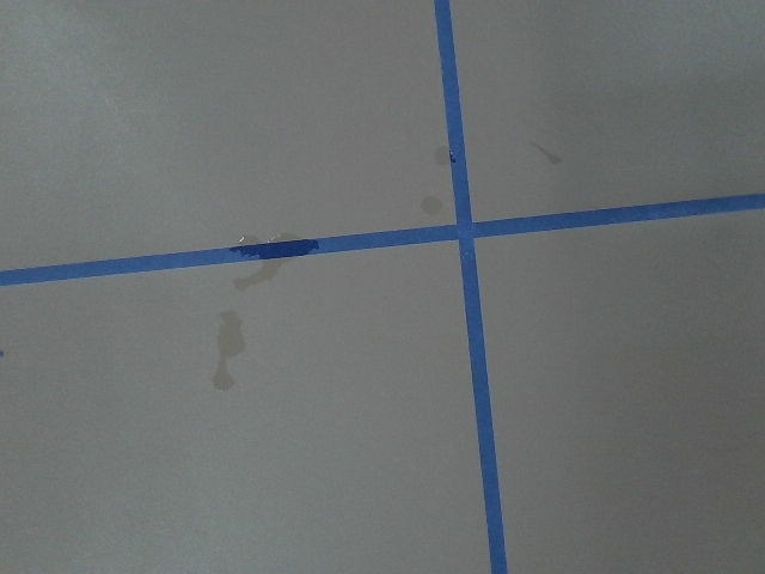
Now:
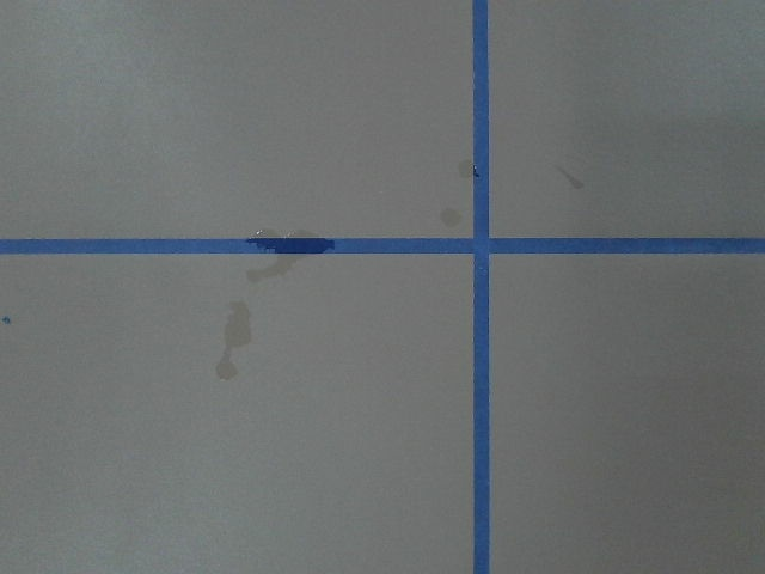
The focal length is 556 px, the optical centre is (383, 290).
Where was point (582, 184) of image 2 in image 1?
[560, 159]
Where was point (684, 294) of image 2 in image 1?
[673, 259]
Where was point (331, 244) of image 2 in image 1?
[315, 245]
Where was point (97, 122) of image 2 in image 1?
[69, 146]
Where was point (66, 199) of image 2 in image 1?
[46, 226]
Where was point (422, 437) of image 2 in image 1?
[425, 427]
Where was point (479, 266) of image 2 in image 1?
[465, 251]
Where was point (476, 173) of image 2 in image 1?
[453, 159]
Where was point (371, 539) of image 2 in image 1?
[384, 535]
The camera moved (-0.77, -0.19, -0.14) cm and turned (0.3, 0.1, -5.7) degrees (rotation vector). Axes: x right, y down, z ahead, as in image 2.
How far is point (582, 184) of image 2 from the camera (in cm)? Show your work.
Same point in image 1: (560, 159)
Lens distortion: small
With the camera's turn undone = (560, 159) rotated by (-0.3, -0.1, 5.7) degrees = (571, 180)
Disparity in x = 571 - 582 = -11 px
Pixels from centre = 571 - 383 = 188 px
Depth = (focal length * move right - pixels from centre * move ahead) / disparity = (556 * (-0.77) - 188 * (-0.14)) / (-11) = (-428.12 - (-26.32)) / (-11) = -401.8 / (-11) = 36.5 cm
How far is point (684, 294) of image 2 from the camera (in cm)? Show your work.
Same point in image 1: (673, 259)
Lens distortion: small
With the camera's turn undone = (673, 259) rotated by (-0.3, -0.1, 5.7) degrees = (673, 291)
Disparity in x = 673 - 684 = -11 px
Pixels from centre = 673 - 383 = 290 px
Depth = (focal length * move right - pixels from centre * move ahead) / disparity = (556 * (-0.77) - 290 * (-0.14)) / (-11) = (-428.12 - (-40.6)) / (-11) = -387.52 / (-11) = 35.2 cm
